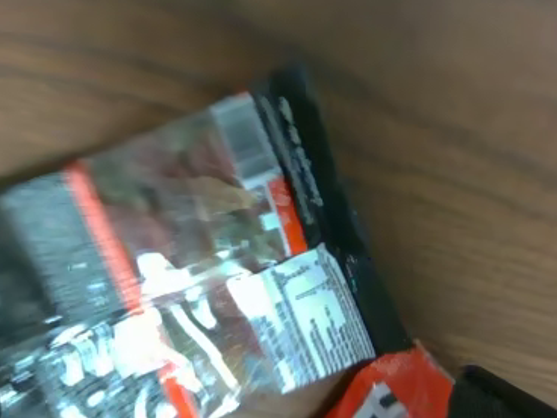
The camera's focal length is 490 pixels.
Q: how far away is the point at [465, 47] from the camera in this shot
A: ~0.217 meters
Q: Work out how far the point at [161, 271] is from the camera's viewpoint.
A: ~0.180 meters
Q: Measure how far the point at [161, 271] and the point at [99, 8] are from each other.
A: ~0.106 meters
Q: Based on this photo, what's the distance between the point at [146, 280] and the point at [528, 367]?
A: ~0.171 meters
